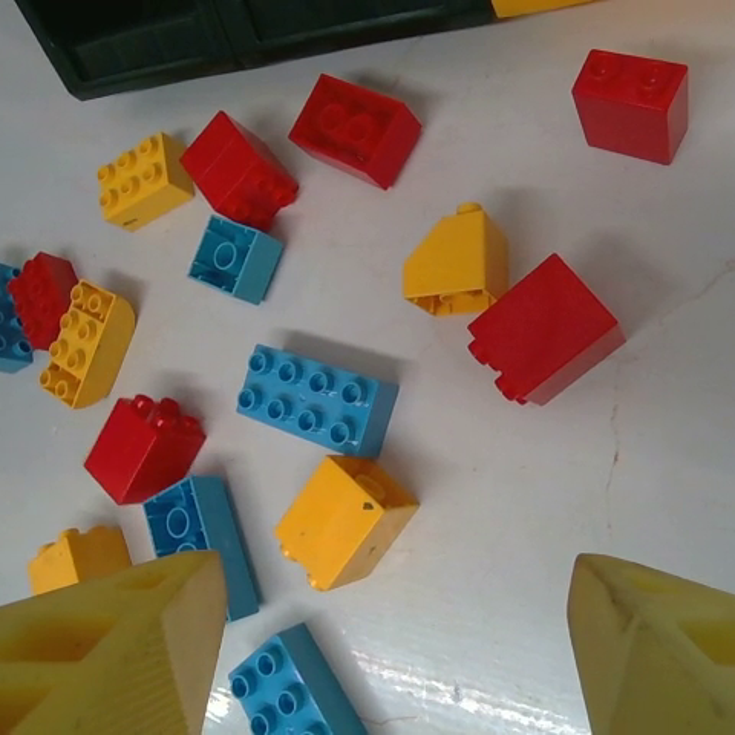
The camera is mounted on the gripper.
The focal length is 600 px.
Operator: Compared with the yellow brick at pixel (x=343, y=521), does the red cube at pixel (x=544, y=328) have more room between it and the photo's bottom edge?
Robot: yes
Operator: When pixel columns are numbered from the left, which object has the smaller column index, the blue oblong brick at pixel (x=317, y=400) or the red cube at pixel (x=544, y=328)?
Robot: the blue oblong brick
Operator: Reading the picture upward from its lower edge, which comes last, the yellow brick at pixel (x=343, y=521) or the blue oblong brick at pixel (x=317, y=400)?
Robot: the blue oblong brick
Operator: False or true: from the camera, it is false that the red cube at pixel (x=544, y=328) is left of the yellow brick at pixel (x=343, y=521)?
Robot: true
